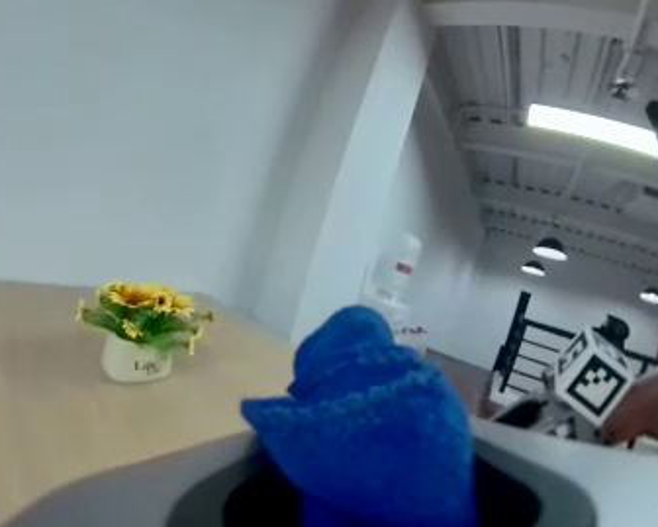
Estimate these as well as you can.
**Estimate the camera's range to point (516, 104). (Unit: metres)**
2.289 m, roughly.

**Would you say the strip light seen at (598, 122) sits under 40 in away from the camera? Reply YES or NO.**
NO

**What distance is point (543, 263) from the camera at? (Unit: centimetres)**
397.6 cm or so.

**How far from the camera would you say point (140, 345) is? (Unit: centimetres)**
Around 46.4 cm.

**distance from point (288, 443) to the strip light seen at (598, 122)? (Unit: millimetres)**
Roughly 2516 mm in a straight line.

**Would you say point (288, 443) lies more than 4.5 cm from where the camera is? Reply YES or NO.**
YES

